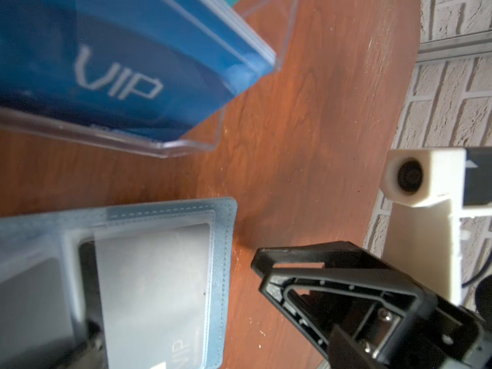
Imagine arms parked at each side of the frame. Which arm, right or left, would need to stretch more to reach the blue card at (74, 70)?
right
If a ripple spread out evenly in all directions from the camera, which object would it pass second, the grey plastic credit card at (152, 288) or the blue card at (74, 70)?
the grey plastic credit card
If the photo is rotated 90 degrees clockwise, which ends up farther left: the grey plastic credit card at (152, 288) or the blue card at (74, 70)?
the grey plastic credit card
